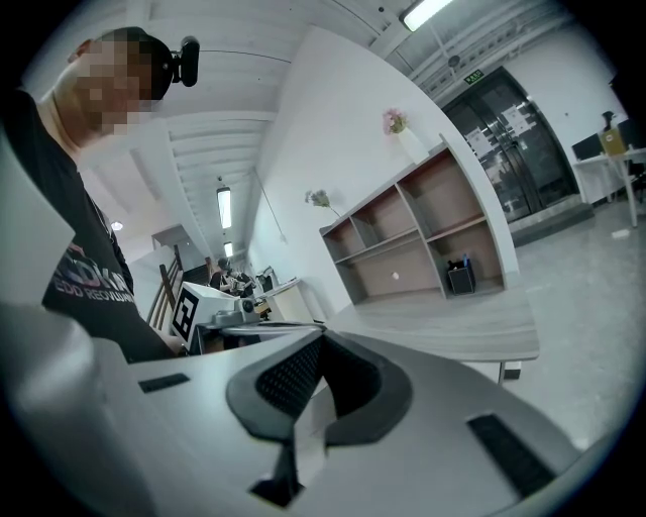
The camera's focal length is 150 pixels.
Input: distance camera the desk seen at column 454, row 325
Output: It's 0.36 meters away.
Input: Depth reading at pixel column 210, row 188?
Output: About 1.87 meters.
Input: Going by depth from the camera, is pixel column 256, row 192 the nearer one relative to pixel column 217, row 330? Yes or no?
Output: no
